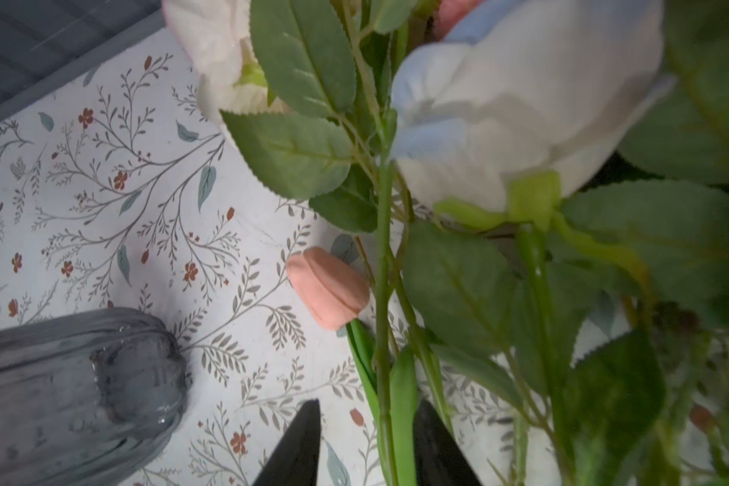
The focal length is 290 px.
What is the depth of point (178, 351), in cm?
20.3
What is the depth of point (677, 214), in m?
0.078
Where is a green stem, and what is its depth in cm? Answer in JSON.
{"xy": [389, 451], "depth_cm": 12.6}
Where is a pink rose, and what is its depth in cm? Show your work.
Location: (332, 289)
Edges: (306, 250), (353, 318)
Size in pixels = √((353 − 306)² + (318 − 250)²) = 83 px
Physical size ≈ 4.1 cm
Depth = focal length × physical size ÷ size in pixels = 290 × 4.1 ÷ 83 = 14.3 cm
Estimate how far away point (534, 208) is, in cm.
8.0
